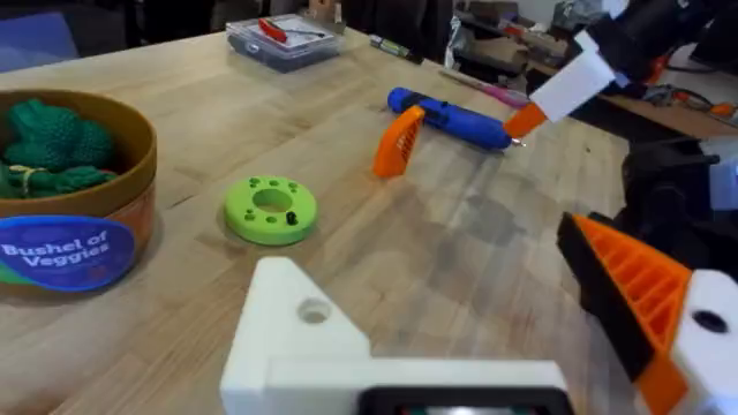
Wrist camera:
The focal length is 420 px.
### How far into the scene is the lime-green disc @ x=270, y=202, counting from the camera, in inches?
Close to 16.7 inches.

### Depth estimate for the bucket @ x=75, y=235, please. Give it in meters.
Close to 0.256 meters.

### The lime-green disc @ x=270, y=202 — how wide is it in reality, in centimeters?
It measures about 8.4 centimeters.

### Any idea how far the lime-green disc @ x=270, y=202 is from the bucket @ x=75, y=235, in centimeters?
18.7 centimeters or so.

